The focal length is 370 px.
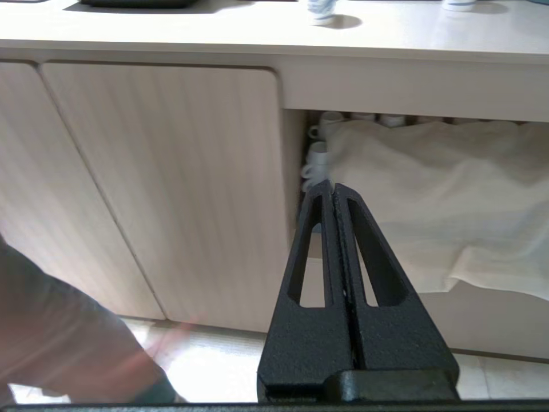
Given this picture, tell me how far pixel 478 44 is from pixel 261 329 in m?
0.915

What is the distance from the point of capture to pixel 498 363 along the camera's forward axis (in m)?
1.040

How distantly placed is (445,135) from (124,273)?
0.900 meters

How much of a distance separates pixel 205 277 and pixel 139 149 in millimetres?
396

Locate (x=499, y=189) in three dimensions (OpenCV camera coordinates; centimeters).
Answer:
(47.6, -3.6, 75.7)

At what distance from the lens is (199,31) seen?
604mm

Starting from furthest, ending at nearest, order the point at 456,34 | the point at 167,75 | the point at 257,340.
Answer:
the point at 257,340 > the point at 167,75 > the point at 456,34

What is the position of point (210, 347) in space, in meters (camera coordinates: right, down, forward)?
(-0.194, 0.433, 1.157)

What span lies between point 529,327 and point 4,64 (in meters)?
1.263

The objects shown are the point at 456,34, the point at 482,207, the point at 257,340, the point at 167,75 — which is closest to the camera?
the point at 456,34

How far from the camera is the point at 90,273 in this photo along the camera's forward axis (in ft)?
3.576

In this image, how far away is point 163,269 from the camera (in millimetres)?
999

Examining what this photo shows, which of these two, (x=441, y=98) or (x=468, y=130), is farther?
(x=468, y=130)

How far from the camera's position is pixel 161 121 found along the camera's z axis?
67.5cm

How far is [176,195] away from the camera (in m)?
0.796

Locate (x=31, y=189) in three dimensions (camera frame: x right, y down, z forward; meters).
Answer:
(-0.546, -0.038, 0.881)

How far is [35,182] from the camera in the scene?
861mm

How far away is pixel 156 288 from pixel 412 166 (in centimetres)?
75.7

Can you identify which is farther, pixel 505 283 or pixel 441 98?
pixel 505 283

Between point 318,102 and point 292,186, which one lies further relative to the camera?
point 292,186

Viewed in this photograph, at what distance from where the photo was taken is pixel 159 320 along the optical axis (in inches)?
48.53

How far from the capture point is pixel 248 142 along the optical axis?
0.666m

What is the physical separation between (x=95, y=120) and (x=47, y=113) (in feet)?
0.299
